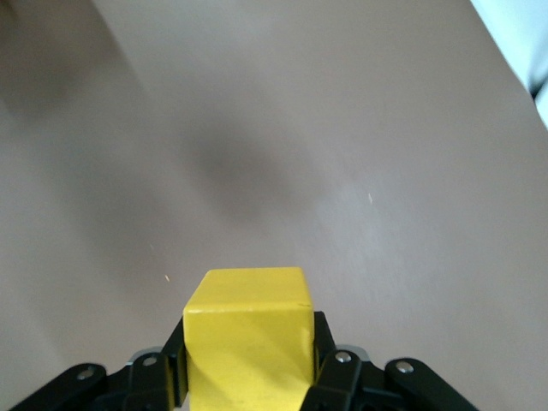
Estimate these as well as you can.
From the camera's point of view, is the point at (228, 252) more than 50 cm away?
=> no
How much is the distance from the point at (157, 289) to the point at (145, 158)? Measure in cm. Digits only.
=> 17.0
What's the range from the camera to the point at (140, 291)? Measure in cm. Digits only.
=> 43.3
